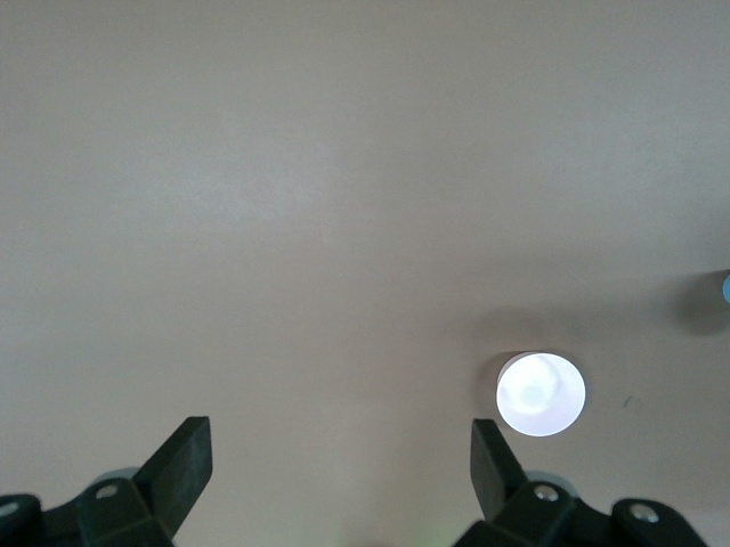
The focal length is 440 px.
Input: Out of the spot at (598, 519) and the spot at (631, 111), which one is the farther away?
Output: the spot at (631, 111)
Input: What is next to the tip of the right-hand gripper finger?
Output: A round white cup-like object
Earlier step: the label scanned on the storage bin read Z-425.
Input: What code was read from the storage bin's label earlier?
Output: Z-425
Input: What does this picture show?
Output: Two black gripper fingers are seen over a plain greyish surface with a round white cup-like object on it and a bit of something blue at the right edge.
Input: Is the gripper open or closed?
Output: The gripper is open.
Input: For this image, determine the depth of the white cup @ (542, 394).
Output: 63.3 centimeters
